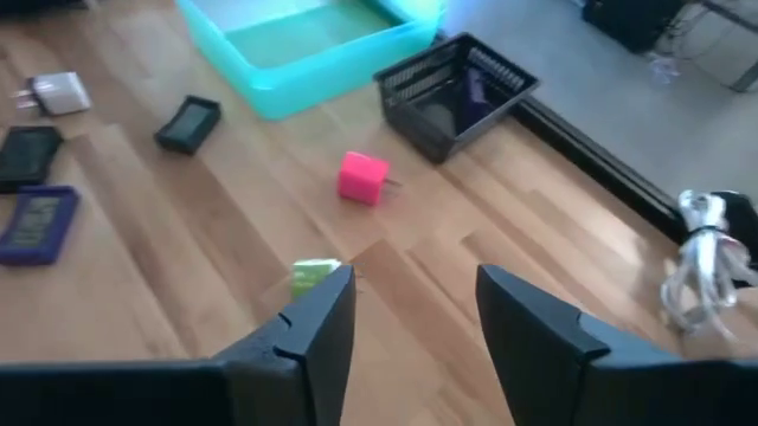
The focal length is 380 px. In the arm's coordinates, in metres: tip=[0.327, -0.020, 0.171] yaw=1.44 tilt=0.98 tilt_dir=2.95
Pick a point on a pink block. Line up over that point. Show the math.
Pink block: at (364, 170)
Going straight down, the gripper lands at: (377, 397)
Error right in the picture: about -0.017 m
Error up in the picture: about 0.174 m
Picture right, in the arm's axes = (cos(yaw), sin(yaw)) = (cos(1.44), sin(1.44)) = (0.130, 0.991)
Picture up, in the arm's axes = (-sin(yaw), cos(yaw)) = (-0.991, 0.130)
Move = error right * picture right + error up * picture up = -0.017 * (0.130, 0.991) + 0.174 * (-0.991, 0.130) = (-0.175, 0.006) m
Target = tip + move = (0.327, -0.020) + (-0.175, 0.006) = (0.152, -0.014) m
Distance to move = sqrt((-0.175)^2 + 0.006^2) = 0.175 m
Lined up to begin with (within 0.02 m)? 0.175 >= 0.02, so no
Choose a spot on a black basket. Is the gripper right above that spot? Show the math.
Black basket: at (456, 86)
Going straight down, the gripper lands at: (377, 397)
Error right in the picture: about 0.090 m
Error up in the picture: about 0.344 m
Picture right, in the arm's axes = (cos(yaw), sin(yaw)) = (cos(1.44), sin(1.44)) = (0.130, 0.991)
Picture up, in the arm's axes = (-sin(yaw), cos(yaw)) = (-0.991, 0.130)
Move = error right * picture right + error up * picture up = 0.090 * (0.130, 0.991) + 0.344 * (-0.991, 0.130) = (-0.329, 0.134) m
Target = tip + move = (0.327, -0.020) + (-0.329, 0.134) = (-0.002, 0.114) m
Distance to move = sqrt((-0.329)^2 + 0.134^2) = 0.355 m
Lined up (within 0.02 m)? 0.355 >= 0.02, so no
